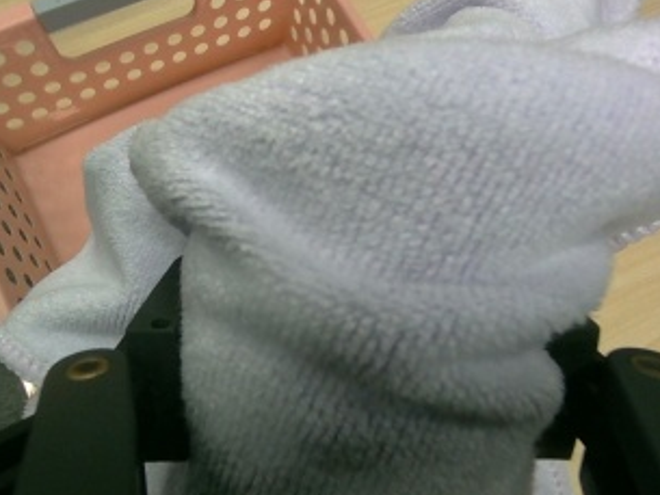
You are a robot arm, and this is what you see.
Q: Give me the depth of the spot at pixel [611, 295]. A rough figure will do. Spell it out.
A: thirty-two centimetres
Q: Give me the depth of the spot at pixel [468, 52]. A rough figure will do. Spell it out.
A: six centimetres
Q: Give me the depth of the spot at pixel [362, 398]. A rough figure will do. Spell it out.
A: six centimetres
